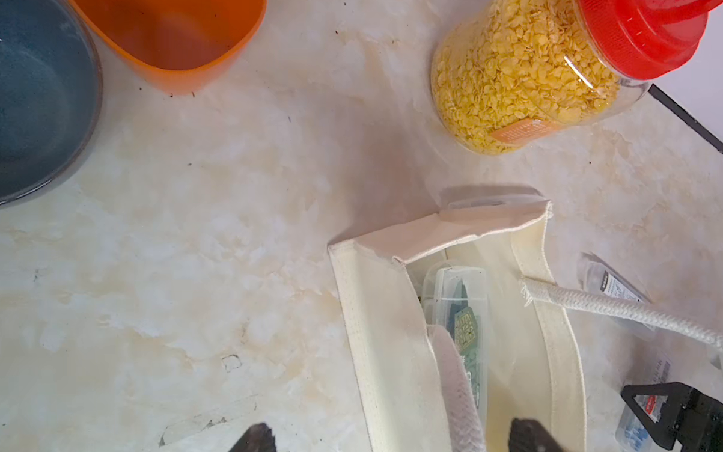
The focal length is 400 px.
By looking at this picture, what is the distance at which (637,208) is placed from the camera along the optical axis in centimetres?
52.0

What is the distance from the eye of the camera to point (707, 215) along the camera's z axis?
58.0 centimetres

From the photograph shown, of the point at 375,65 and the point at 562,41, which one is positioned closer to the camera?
the point at 562,41

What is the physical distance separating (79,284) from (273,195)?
0.148 metres

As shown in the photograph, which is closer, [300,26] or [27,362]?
[27,362]

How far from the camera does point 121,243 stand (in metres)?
0.309

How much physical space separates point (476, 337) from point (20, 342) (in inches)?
12.34

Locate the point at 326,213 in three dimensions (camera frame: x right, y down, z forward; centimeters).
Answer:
(-3.0, -1.1, 36.5)

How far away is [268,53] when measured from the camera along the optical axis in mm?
360

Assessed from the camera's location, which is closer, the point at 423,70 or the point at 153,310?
the point at 153,310

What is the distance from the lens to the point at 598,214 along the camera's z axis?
491 millimetres

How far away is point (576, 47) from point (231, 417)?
0.368 meters

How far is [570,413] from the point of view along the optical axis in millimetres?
279

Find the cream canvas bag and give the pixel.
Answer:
(388,351)

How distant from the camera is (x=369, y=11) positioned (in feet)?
1.311

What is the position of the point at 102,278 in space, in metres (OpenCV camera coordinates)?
(-0.184, 0.035, 0.302)

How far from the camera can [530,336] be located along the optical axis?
30.6cm

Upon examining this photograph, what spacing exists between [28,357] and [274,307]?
0.162 metres
